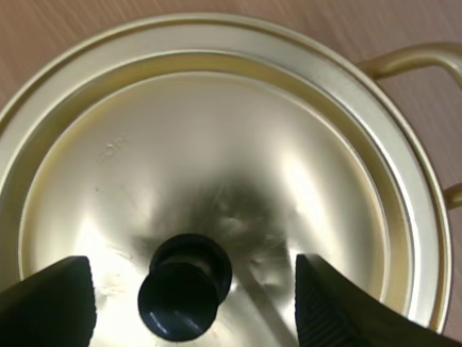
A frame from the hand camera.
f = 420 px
Operator: To drag a selection box from the center of the black knob to the center of the lid in top-origin pixel coordinates, would the y displacement be negative or positive?
Robot: negative
Operator: Measuring distance in pixels from the image's bottom edge, which of the lid or the black knob is farther?
Robot: the lid
